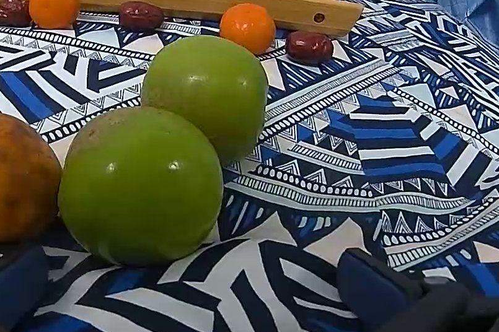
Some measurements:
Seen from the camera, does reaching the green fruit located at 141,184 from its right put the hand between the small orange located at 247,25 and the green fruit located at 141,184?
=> yes
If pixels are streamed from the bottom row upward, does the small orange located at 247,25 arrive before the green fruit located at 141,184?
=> no
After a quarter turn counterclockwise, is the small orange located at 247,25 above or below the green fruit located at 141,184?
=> above
